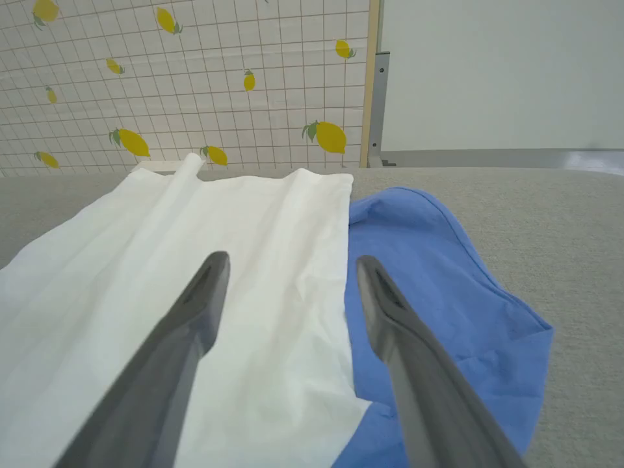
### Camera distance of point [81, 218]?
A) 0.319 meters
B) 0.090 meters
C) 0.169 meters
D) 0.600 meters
A

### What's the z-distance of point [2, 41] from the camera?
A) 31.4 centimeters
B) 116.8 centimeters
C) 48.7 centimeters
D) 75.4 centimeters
D

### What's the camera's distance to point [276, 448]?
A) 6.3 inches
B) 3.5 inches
A

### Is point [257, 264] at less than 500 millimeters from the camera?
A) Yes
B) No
A

